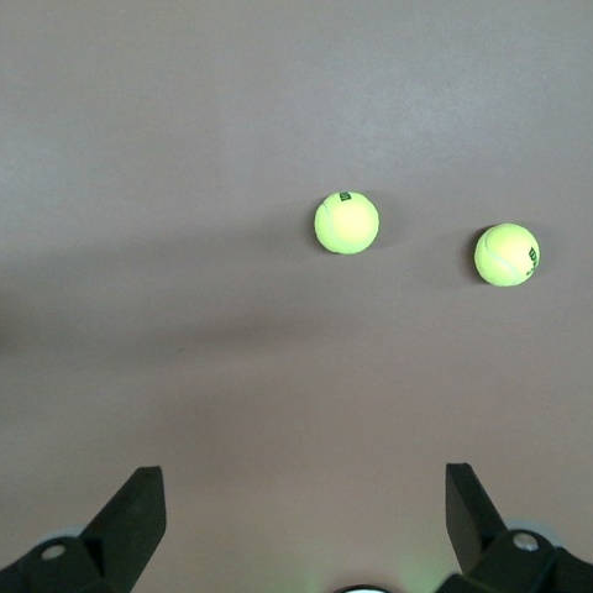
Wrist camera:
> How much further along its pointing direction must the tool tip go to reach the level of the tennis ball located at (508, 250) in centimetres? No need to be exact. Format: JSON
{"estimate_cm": 34}
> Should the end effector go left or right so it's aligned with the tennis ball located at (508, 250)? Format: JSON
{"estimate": "right"}
